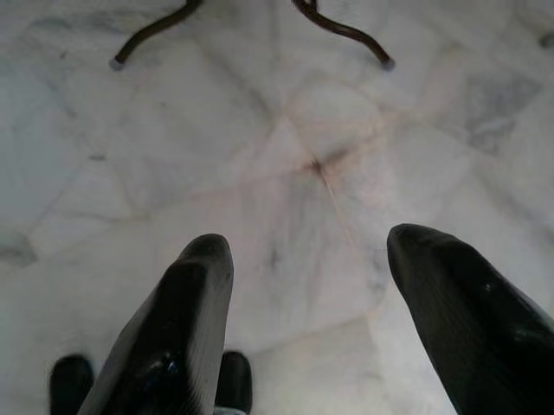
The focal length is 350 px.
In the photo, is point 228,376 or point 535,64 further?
point 535,64

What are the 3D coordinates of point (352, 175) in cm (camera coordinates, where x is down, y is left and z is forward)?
(-6.1, -16.4, 76.4)

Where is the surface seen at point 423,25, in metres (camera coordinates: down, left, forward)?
(-0.449, -0.370, 0.884)

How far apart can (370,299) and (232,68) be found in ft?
2.000

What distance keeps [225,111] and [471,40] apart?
0.641 m

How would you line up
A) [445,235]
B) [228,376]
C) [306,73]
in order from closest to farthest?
[445,235] → [228,376] → [306,73]

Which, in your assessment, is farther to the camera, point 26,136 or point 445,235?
point 26,136

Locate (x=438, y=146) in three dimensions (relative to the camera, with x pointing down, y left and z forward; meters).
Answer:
(-0.132, -0.377, 0.820)

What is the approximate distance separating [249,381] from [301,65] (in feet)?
2.289

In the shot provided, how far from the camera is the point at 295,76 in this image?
2.765ft

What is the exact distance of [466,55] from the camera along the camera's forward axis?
0.869 m

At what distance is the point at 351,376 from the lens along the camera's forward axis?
0.632 metres

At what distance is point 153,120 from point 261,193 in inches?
12.33

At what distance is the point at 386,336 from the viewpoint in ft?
2.150

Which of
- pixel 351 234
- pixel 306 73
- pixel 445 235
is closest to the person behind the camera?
pixel 445 235

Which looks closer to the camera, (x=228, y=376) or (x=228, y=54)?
(x=228, y=376)

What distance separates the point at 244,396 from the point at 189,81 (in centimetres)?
68.1

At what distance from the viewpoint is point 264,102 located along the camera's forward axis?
821 millimetres

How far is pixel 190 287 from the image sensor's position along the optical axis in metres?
0.067

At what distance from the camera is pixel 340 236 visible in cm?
71.2

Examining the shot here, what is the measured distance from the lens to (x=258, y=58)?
2.801 ft

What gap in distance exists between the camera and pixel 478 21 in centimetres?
89.3

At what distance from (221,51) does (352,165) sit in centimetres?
42.6
